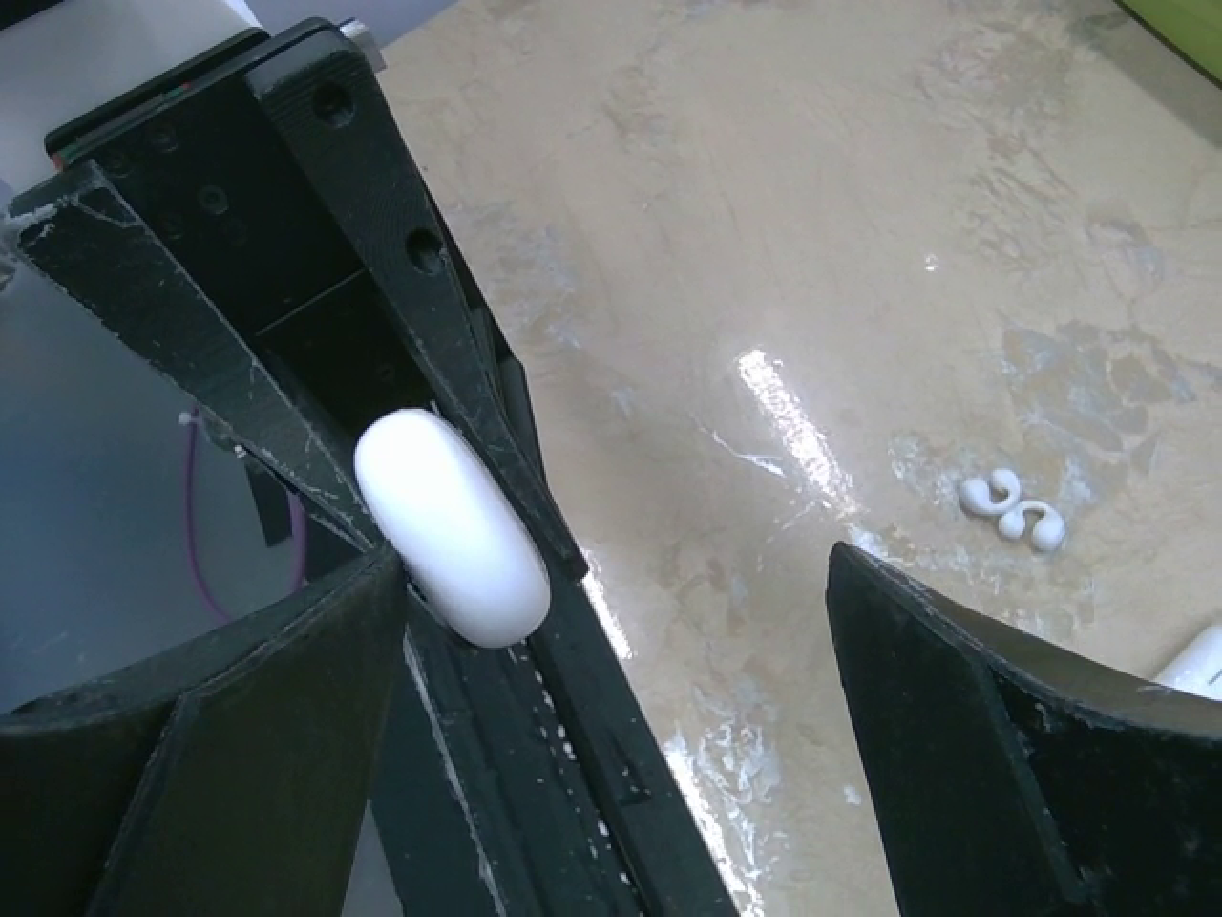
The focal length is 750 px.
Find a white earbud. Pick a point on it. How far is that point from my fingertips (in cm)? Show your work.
Where the fingertips would meet: pixel (619, 560), depth ≈ 14.9 cm
White earbud: pixel (974, 491), depth ≈ 36.0 cm
Ahead = object depth − fingertip depth = 36.0 − 14.9 = 21.1 cm
Right of the fingertips ≈ 16.9 cm
Down from the fingertips ≈ -0.7 cm
Distance = √(ahead² + right² + down²) = √(21.1² + 16.9² + (-0.7)²) = 27.0 cm
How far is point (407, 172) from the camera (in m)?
0.155
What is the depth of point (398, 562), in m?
0.139
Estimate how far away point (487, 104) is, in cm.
56.0
